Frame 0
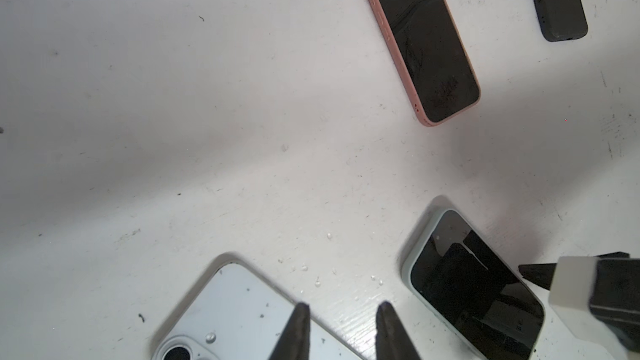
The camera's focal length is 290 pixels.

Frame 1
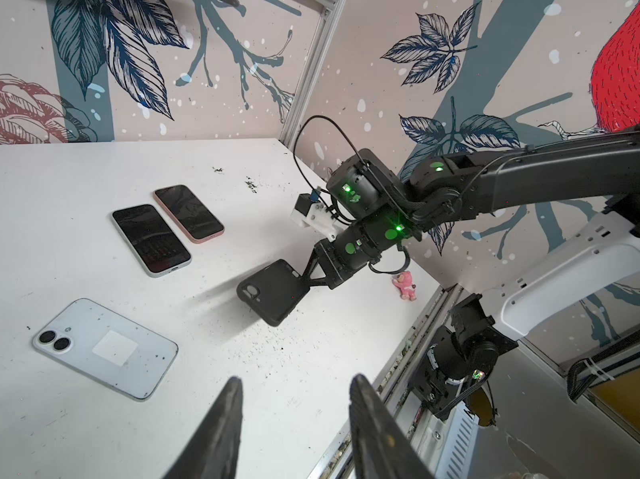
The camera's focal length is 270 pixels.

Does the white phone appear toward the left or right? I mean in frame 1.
left
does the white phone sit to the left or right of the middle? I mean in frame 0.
right
